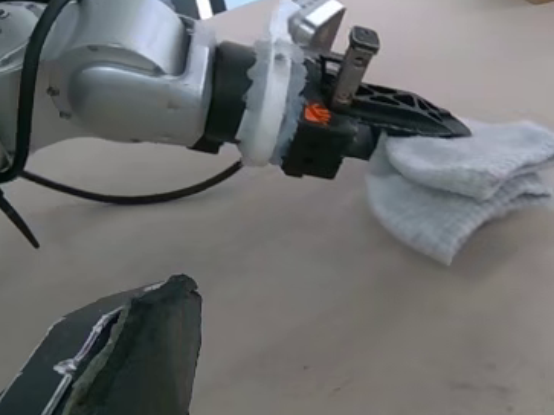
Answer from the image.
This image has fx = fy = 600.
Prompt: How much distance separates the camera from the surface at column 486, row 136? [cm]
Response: 30 centimetres.

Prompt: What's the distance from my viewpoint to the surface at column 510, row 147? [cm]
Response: 29 centimetres.

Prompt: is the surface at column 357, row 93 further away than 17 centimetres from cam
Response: Yep.

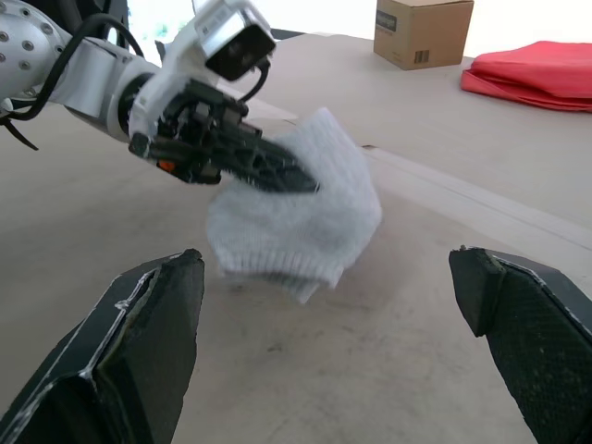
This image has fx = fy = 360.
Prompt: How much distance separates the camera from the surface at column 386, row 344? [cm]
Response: 19 centimetres.

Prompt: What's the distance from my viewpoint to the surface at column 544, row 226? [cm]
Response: 25 centimetres.

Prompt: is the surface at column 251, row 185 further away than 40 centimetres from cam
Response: Nope.

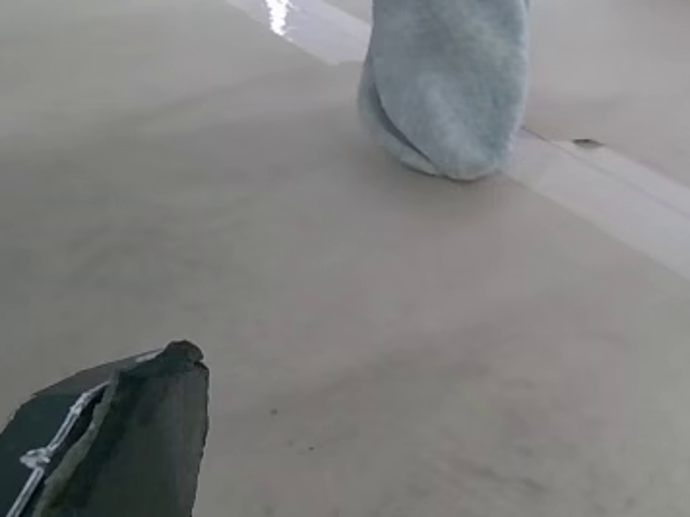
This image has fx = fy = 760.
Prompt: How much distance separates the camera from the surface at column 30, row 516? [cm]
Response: 6 centimetres.

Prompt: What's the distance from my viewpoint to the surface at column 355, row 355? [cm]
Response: 25 centimetres.

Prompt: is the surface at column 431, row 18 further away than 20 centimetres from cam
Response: Yep.

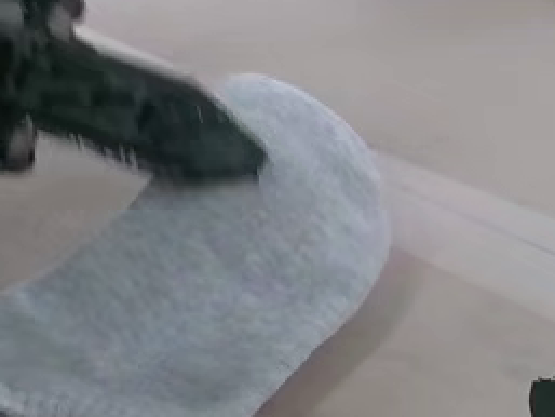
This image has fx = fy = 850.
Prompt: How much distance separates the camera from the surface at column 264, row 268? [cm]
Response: 26 centimetres.

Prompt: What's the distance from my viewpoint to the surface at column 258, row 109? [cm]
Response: 29 centimetres.

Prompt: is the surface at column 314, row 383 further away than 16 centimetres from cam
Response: Yep.

